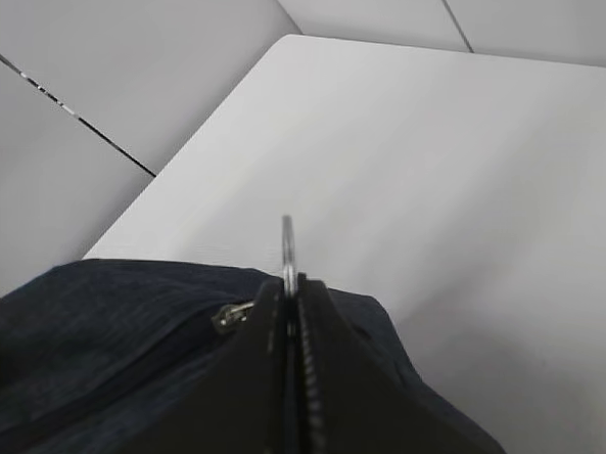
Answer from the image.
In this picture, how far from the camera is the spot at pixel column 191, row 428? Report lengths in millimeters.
65 mm
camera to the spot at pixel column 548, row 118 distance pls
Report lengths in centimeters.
36.0 cm
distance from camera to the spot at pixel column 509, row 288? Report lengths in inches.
12.0 in
